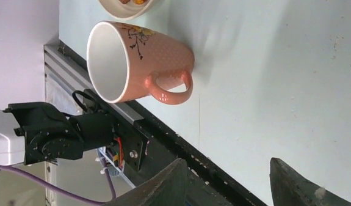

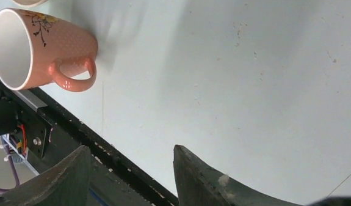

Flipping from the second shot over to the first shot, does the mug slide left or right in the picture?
Right.
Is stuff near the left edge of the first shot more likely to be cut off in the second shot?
Yes.
